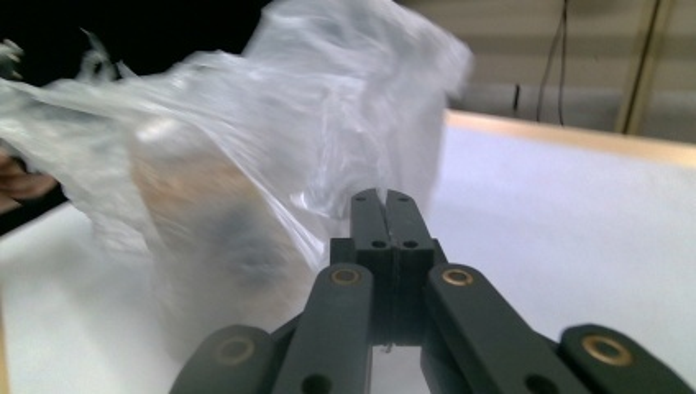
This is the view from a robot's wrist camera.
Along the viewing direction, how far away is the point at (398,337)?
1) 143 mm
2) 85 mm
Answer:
2) 85 mm
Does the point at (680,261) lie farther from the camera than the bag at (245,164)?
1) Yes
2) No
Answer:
1) Yes
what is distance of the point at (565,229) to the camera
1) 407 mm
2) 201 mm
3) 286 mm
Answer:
3) 286 mm
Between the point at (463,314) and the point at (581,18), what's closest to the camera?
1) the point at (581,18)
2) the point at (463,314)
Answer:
2) the point at (463,314)
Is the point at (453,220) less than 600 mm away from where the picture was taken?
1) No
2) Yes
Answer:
2) Yes
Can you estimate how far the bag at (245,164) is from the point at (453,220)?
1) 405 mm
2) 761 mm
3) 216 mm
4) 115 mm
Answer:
3) 216 mm
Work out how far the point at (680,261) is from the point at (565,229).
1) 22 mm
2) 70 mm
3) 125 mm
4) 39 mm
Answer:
2) 70 mm
